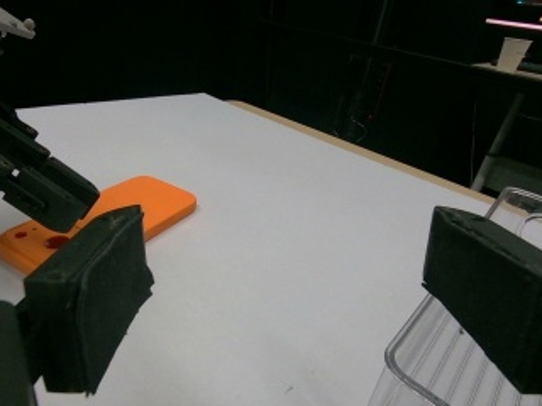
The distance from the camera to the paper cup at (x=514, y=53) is 1.17m.
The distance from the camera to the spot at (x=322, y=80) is 1.66m.
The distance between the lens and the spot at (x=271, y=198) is 0.39m.
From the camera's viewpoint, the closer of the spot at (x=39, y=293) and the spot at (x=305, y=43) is the spot at (x=39, y=293).
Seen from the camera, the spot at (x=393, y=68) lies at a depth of 1.98m.
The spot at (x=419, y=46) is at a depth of 1.77m.
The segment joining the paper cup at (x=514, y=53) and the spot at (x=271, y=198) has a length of 1.18m.
